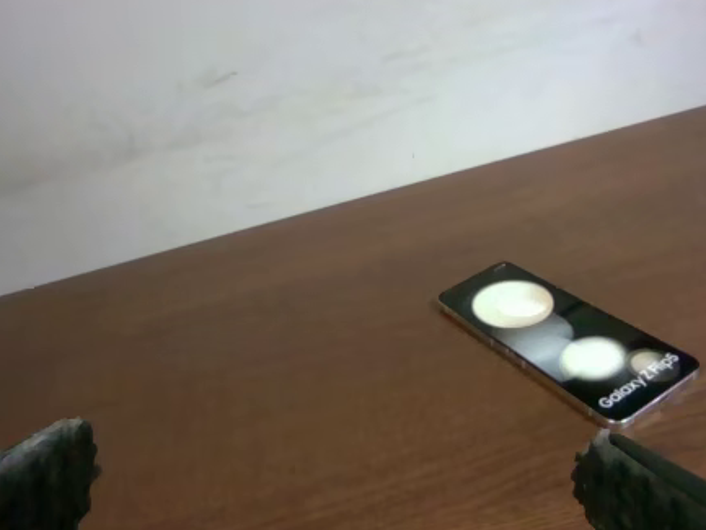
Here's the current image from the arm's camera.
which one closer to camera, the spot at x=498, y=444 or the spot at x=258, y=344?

The spot at x=498, y=444

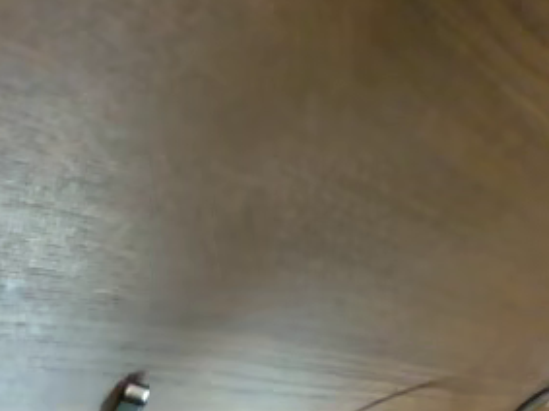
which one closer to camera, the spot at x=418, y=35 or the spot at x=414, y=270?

The spot at x=418, y=35

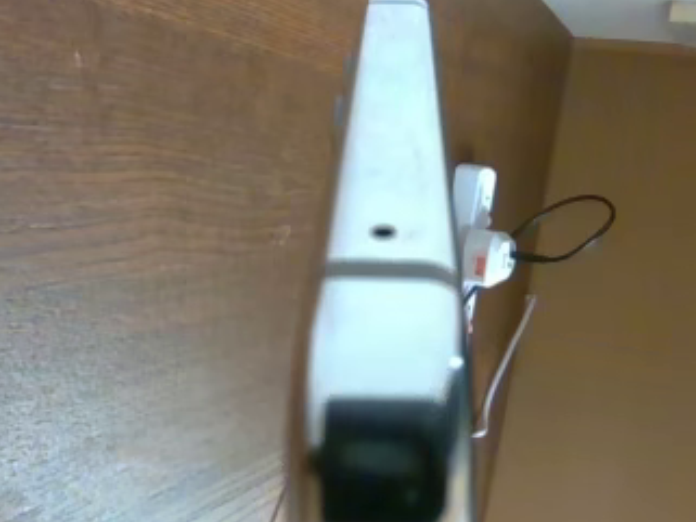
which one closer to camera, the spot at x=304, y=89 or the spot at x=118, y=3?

The spot at x=118, y=3

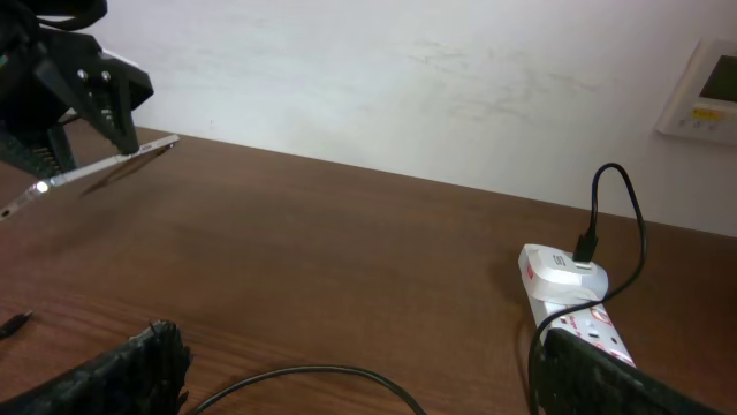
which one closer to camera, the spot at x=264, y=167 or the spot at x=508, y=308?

The spot at x=508, y=308

